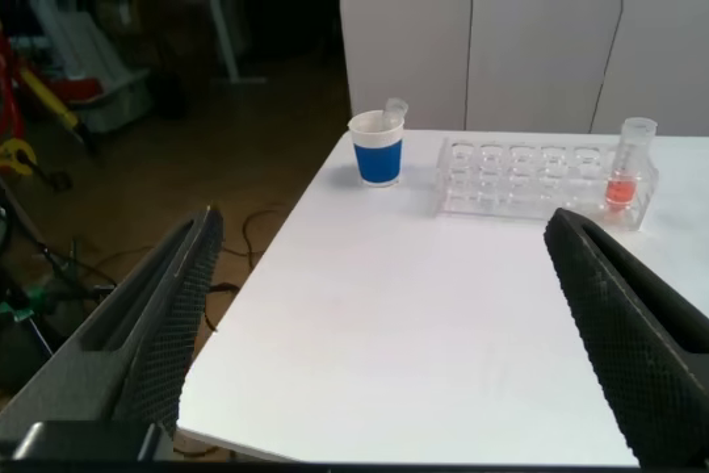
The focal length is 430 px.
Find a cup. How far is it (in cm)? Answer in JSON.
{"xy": [376, 142], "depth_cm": 57.4}
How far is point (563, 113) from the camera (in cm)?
135.0
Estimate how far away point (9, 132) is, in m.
2.237
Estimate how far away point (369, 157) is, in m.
0.594
